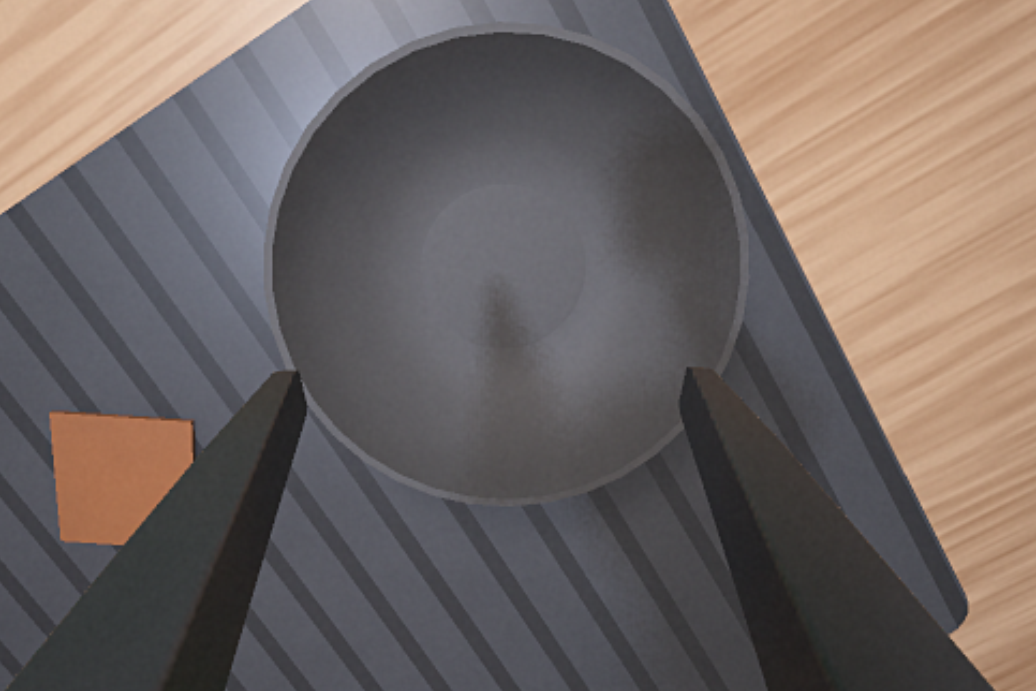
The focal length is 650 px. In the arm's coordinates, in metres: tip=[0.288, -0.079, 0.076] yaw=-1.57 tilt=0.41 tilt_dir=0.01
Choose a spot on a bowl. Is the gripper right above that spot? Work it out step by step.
Bowl: at (505, 262)
Where the gripper would land: (493, 268)
Offset right in the picture ≈ 0.004 m
Offset up in the picture ≈ 0.002 m
Picture right, in the arm's axes = (cos(yaw), sin(yaw)) = (cos(-1.57), sin(-1.57)) = (0.001, -1.000)
Picture up, in the arm's axes = (-sin(yaw), cos(yaw)) = (1.000, 0.001)
Move = offset right · picture right + offset up · picture up = 0.004 · (0.001, -1.000) + 0.002 · (1.000, 0.001) = (0.002, -0.004) m
Goal = tip + move = (0.288, -0.079) + (0.002, -0.004) = (0.290, -0.083) m
Distance to move = √(0.002² + (-0.004)²) = 0.004 m
Lined up (within 0.02 m)? 0.004 < 0.02, so yes
